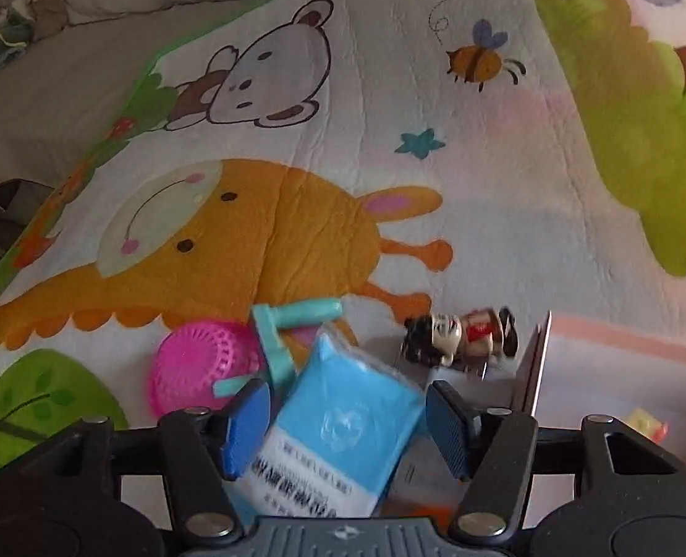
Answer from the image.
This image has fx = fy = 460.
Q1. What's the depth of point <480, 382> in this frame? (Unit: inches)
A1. 9.5 inches

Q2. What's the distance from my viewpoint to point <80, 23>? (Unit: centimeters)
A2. 119.7 centimeters

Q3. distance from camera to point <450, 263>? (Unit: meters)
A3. 0.313 meters

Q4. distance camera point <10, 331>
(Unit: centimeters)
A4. 32.6 centimeters

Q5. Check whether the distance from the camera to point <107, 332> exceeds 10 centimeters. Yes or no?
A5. yes

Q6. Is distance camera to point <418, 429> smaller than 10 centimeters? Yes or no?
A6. no

